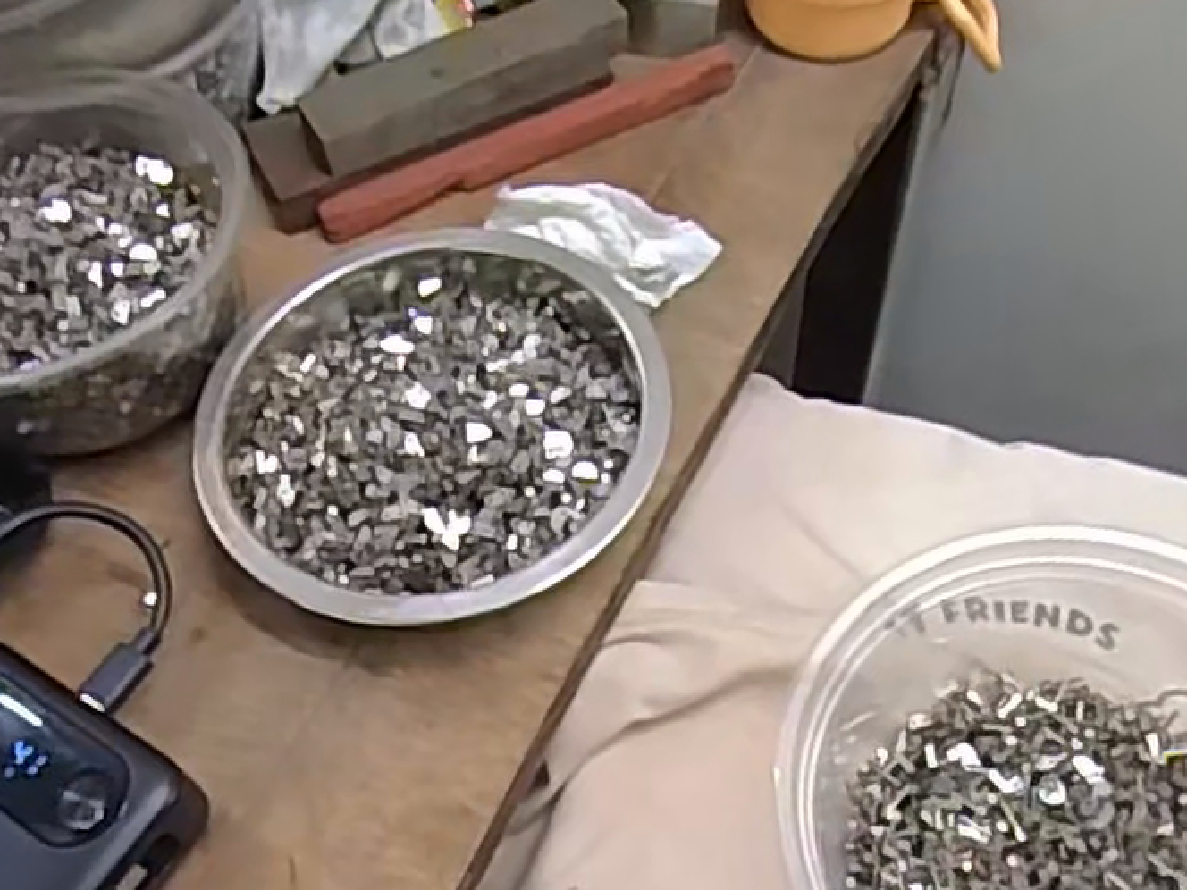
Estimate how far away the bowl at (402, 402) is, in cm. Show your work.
Edge pixels: (194, 426), (672, 426)
Real size ≈ 12.9 cm
Size in the image = 672 − 194 = 478 px
Focal length ≈ 1210 px
Distance from the camera = focal length × real size / size in the image = 1210 × 12.9 / 478 = 32.7 cm
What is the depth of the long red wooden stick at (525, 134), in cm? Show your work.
Edge pixels: (320, 223), (735, 60)
Real size ≈ 14.8 cm
Size in the image = √((735 − 320)² + (223 − 60)²) = 446 px
Distance from the camera = focal length × real size / size in the image = 1210 × 14.8 / 446 = 40.2 cm
